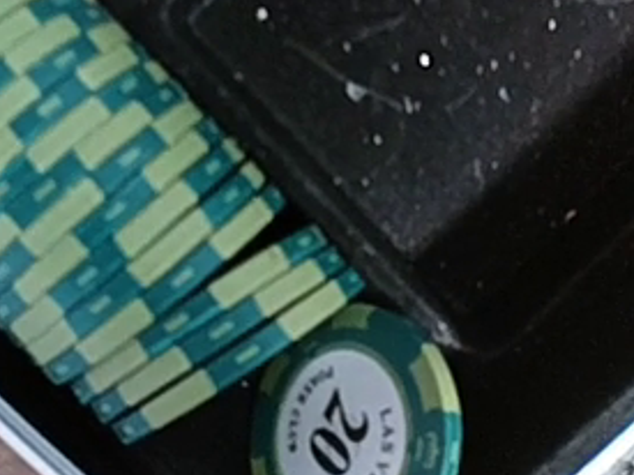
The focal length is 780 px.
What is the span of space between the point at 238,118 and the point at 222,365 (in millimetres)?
35

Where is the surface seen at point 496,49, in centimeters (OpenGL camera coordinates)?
(2.9, 2.9, -11.8)

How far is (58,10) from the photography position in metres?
0.085

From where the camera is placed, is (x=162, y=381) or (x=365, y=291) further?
(x=365, y=291)

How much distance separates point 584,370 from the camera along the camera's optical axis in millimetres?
104

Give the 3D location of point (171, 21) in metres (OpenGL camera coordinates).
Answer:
(-0.020, 0.030, -0.103)

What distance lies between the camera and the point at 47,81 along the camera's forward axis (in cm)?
8.1

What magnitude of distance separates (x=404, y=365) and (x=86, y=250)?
0.150ft

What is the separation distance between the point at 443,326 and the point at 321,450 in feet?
0.083

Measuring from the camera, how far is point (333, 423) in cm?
11.0

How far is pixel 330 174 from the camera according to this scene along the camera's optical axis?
0.121 meters

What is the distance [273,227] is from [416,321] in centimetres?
2.7

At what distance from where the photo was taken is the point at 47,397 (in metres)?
0.101

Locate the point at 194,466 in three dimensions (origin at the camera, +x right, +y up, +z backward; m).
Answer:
(-0.018, -0.034, -0.112)

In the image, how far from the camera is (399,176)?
12.2 cm

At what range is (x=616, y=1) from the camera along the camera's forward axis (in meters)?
0.118

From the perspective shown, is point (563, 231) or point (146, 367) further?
point (563, 231)

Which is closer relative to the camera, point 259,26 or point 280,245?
point 280,245

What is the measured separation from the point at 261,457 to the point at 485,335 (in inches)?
1.53

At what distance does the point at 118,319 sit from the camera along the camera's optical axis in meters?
0.084

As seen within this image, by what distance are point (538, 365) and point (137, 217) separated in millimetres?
61
